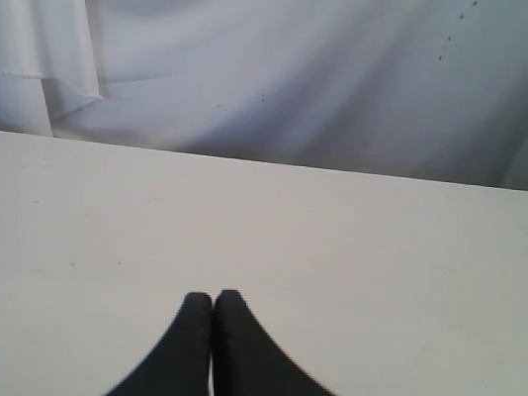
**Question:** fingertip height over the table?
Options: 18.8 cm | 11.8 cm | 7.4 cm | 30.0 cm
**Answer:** 18.8 cm

